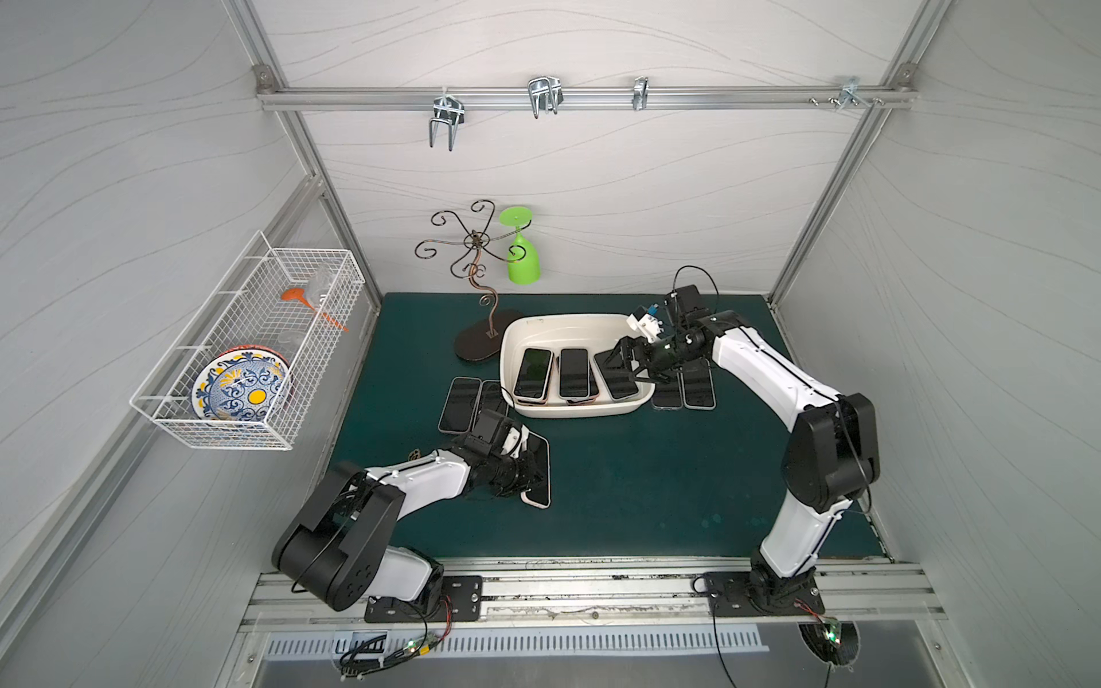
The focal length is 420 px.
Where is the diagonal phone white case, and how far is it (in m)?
(698, 393), 1.008 m
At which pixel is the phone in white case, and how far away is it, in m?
(662, 398), 1.012 m
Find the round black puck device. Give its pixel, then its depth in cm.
(830, 640), 73.0 cm
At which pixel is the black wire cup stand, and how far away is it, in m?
(480, 239), 0.917 m
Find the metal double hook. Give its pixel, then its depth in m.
(445, 108), 0.799 m
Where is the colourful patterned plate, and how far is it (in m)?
(242, 384), 0.634 m
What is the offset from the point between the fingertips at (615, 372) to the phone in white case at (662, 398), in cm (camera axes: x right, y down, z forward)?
13.0, 7.5, 14.0
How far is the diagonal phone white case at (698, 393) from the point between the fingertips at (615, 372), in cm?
26.2
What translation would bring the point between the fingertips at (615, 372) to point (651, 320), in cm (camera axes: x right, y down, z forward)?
6.7, -10.7, -3.4
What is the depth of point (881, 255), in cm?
87.8
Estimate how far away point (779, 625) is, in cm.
72.7
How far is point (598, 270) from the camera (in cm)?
114.8
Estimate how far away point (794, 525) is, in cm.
58.1
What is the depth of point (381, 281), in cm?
122.1
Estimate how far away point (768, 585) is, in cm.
66.2
